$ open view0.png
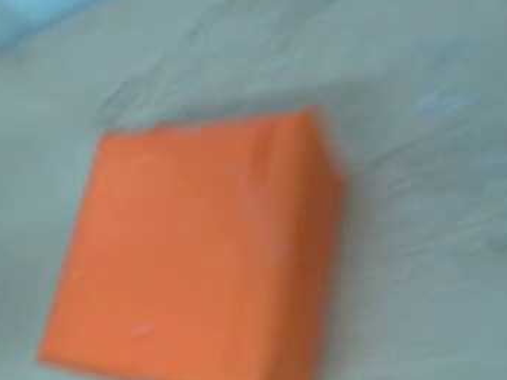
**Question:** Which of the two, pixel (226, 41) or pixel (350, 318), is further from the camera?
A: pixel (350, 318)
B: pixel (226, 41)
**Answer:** B: pixel (226, 41)

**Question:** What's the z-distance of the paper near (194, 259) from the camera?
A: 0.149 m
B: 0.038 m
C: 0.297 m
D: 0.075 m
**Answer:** C: 0.297 m

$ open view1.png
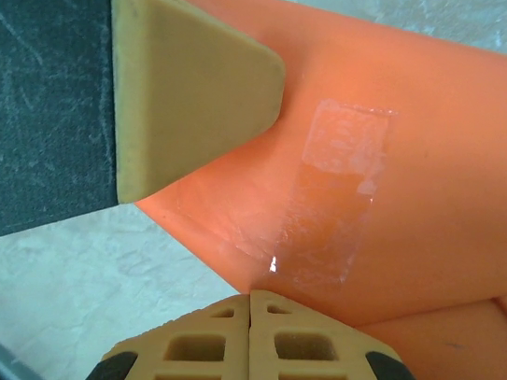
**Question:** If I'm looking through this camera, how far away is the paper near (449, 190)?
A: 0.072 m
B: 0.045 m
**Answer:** A: 0.072 m

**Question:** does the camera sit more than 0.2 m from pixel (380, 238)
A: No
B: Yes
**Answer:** A: No

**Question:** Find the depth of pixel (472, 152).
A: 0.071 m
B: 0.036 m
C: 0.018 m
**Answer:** A: 0.071 m

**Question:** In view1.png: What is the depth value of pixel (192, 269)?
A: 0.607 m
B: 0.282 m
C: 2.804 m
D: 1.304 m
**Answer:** B: 0.282 m

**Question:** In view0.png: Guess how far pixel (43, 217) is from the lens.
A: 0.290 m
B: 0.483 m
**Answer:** B: 0.483 m

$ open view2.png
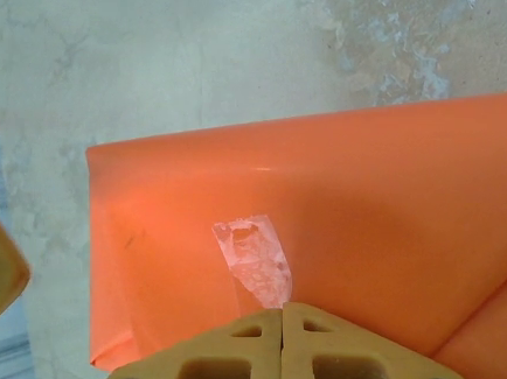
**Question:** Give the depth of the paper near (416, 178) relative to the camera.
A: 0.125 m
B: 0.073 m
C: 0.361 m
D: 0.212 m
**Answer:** B: 0.073 m

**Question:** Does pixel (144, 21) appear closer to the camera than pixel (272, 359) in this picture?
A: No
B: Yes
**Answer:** A: No

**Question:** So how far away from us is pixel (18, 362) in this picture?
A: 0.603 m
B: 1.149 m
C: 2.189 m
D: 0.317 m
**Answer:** A: 0.603 m

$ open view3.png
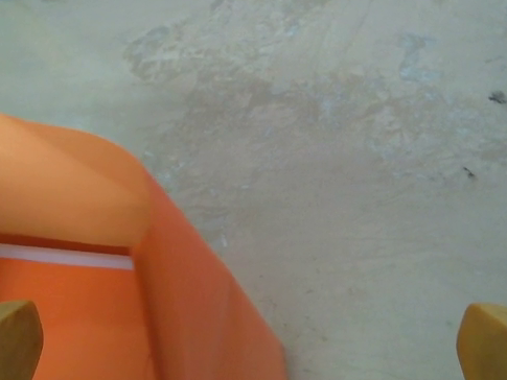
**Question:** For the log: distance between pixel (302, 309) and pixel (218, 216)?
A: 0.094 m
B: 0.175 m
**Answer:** A: 0.094 m

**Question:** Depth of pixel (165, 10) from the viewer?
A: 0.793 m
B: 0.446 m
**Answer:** B: 0.446 m

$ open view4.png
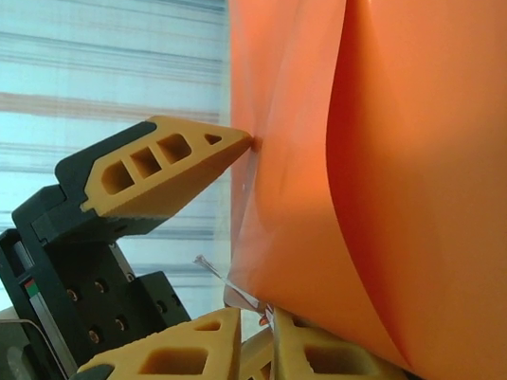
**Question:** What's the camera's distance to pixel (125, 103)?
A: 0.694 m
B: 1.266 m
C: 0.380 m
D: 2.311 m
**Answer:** A: 0.694 m

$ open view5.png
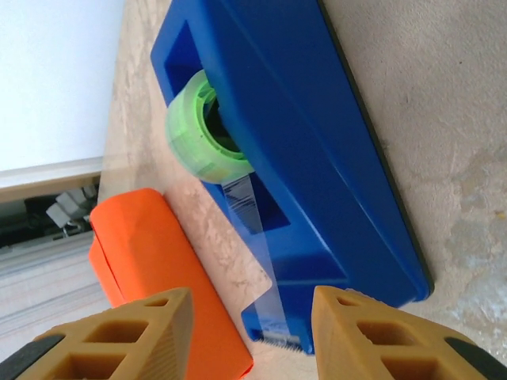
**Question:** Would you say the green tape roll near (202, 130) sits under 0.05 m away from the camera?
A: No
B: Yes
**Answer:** A: No

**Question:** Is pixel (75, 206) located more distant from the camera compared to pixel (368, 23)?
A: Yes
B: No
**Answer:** A: Yes

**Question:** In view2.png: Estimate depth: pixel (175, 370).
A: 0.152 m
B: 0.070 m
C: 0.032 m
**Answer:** B: 0.070 m

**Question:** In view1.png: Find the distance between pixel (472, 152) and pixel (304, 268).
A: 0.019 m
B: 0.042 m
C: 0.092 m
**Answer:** B: 0.042 m

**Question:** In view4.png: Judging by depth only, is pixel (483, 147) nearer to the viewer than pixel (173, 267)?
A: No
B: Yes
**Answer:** B: Yes

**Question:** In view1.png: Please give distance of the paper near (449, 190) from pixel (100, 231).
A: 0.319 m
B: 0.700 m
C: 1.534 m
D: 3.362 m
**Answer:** A: 0.319 m

